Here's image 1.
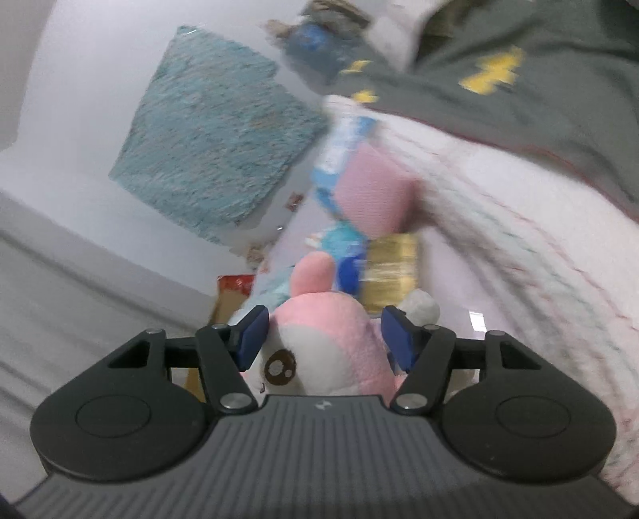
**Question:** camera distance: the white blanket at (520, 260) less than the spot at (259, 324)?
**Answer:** No.

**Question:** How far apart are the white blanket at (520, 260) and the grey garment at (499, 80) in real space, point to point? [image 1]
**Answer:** Approximately 182 millimeters.

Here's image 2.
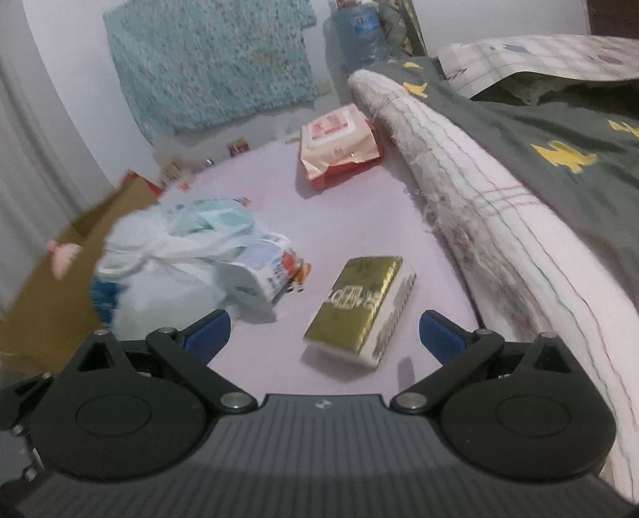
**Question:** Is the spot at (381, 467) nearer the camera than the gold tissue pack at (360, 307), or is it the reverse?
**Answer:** The spot at (381, 467).

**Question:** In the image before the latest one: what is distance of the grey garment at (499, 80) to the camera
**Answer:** Approximately 207 millimeters.

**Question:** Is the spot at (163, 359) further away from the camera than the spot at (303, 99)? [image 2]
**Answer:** No.

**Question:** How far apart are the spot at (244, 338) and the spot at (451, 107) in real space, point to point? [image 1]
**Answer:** Approximately 268 millimeters.

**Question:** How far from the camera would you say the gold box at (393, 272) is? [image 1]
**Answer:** Approximately 267 millimeters.

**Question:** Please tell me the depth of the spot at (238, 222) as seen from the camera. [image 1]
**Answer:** Approximately 1887 millimeters.

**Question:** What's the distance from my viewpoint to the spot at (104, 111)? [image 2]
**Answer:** Approximately 1267 millimeters.

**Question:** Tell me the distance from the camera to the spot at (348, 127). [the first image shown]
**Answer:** Approximately 361 millimeters.

